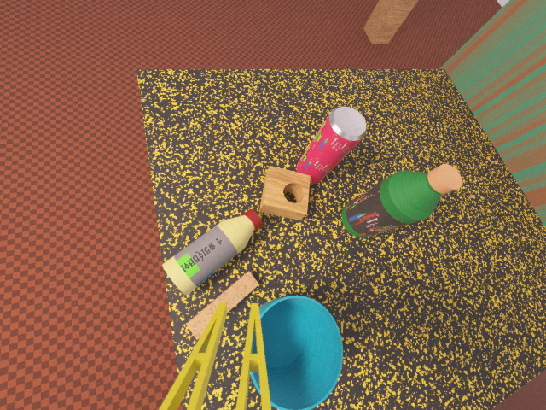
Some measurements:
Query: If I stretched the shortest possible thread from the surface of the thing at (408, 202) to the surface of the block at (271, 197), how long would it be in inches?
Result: 3.0
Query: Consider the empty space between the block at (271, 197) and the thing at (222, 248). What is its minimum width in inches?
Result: 0.7
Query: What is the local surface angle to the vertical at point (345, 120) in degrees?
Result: 90
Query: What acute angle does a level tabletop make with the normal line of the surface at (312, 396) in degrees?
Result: 4
